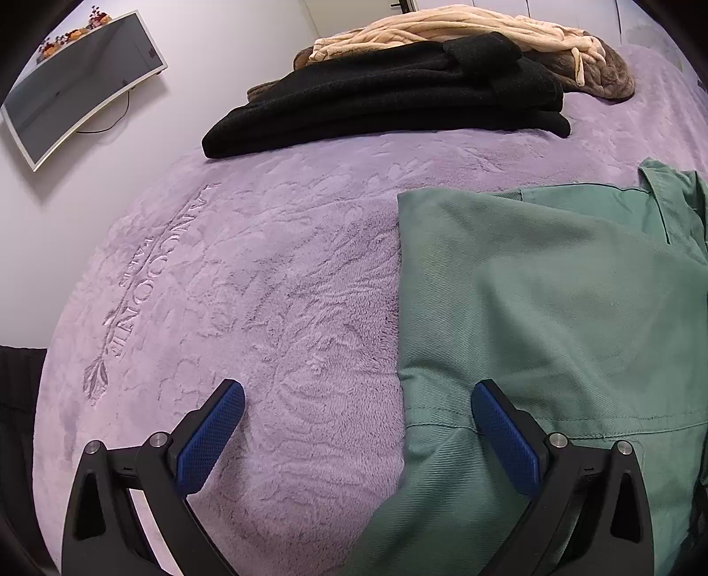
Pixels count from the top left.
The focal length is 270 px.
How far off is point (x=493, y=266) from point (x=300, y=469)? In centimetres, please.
About 12 cm
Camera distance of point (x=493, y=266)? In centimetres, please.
About 11 cm
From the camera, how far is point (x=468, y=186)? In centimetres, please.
About 15 cm
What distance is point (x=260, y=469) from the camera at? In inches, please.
About 4 in
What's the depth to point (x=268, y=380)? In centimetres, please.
About 12 cm
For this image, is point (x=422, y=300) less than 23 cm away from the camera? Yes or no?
Yes
